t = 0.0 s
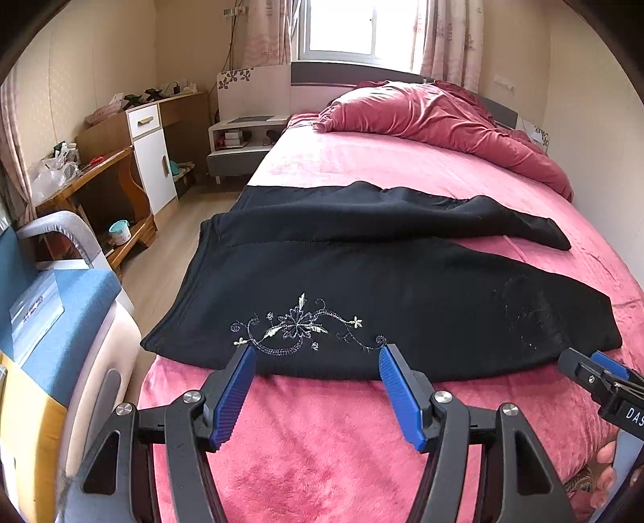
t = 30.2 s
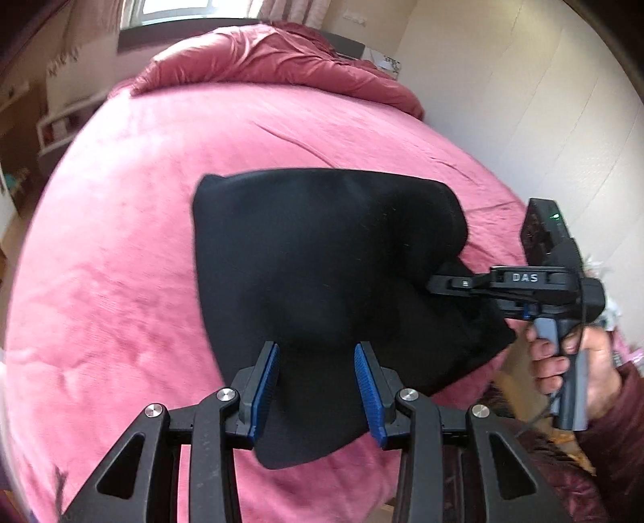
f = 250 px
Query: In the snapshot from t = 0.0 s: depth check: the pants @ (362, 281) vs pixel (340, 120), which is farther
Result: Pixel (340, 120)
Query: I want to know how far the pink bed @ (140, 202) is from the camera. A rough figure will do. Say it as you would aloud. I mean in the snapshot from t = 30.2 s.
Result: Two hundred fifty-seven millimetres
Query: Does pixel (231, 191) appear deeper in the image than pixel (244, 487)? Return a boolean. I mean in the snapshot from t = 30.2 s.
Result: True
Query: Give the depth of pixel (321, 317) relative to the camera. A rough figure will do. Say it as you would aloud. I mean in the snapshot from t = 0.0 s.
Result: Two hundred sixty-one millimetres
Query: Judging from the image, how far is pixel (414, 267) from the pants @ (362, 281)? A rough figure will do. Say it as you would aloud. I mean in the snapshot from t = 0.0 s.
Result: Eighty-two millimetres
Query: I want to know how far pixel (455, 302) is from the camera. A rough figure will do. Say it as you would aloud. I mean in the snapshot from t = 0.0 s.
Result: Two hundred seventy-six millimetres
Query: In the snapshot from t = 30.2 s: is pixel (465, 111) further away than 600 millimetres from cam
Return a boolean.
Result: True
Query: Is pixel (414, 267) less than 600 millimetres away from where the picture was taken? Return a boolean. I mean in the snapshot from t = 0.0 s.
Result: True
